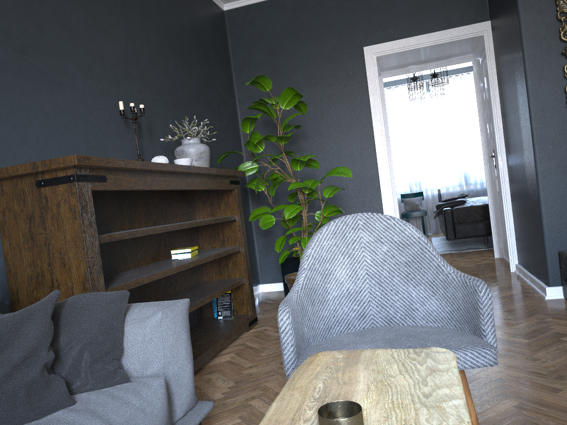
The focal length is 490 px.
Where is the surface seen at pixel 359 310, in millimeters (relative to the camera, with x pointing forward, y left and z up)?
(1742, -270, -321)

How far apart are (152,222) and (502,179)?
10.3 feet

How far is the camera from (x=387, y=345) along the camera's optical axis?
4.87ft

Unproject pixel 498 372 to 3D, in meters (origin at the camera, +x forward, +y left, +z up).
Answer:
(2.23, -0.97, -0.69)

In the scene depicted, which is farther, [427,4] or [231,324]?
[427,4]

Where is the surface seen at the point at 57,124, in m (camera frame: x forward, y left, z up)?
(2.49, 1.15, 0.48)

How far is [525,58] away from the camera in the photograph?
132 inches

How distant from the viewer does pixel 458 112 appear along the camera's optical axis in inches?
345

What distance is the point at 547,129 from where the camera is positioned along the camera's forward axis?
3337 mm

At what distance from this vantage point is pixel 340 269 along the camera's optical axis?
174cm

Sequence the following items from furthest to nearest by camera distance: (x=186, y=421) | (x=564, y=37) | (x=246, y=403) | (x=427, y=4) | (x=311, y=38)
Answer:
(x=311, y=38) > (x=427, y=4) > (x=564, y=37) > (x=246, y=403) > (x=186, y=421)

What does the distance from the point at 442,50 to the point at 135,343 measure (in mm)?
4544

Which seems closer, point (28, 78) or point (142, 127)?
point (28, 78)

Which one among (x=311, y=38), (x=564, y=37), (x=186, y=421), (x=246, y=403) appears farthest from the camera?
(x=311, y=38)

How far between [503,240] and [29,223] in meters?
4.74

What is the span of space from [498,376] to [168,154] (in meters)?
2.56

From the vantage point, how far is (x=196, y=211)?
378 centimetres

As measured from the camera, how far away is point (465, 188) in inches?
347

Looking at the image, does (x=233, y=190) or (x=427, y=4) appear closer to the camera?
(x=233, y=190)

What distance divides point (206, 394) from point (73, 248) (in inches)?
38.7

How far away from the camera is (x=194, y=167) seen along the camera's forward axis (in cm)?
288

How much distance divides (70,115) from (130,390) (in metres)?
1.72

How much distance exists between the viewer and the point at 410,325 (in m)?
1.68
